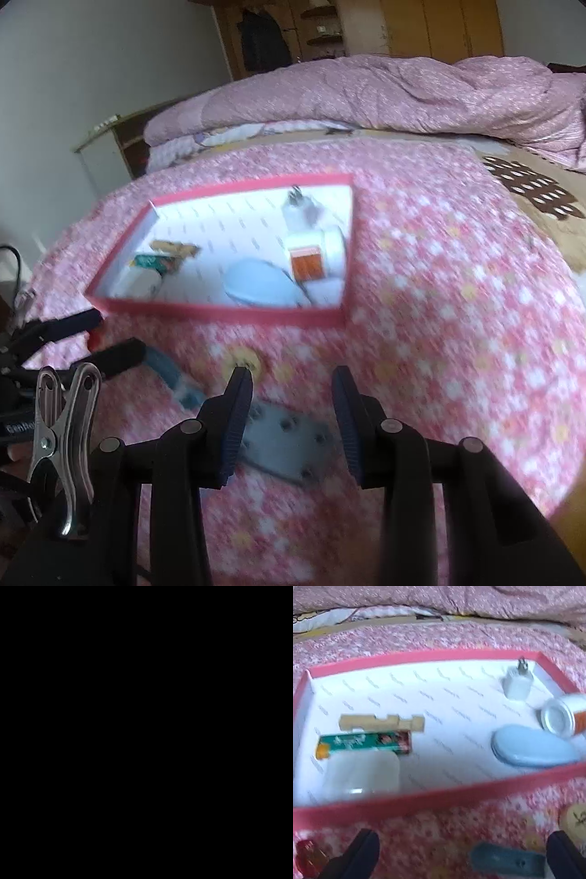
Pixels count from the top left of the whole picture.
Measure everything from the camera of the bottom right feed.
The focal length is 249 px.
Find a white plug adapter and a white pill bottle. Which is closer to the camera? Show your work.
White plug adapter: pixel (518, 683), depth ≈ 24.2 cm
White pill bottle: pixel (569, 714), depth ≈ 19.6 cm
Depths: 19.6 < 24.2
Closer to the camera: white pill bottle
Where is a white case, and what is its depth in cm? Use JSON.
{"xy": [361, 774], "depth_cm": 15.9}
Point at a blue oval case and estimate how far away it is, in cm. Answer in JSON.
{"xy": [533, 746], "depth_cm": 20.1}
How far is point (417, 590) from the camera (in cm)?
58.0
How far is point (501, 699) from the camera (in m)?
0.257
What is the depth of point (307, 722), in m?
0.208
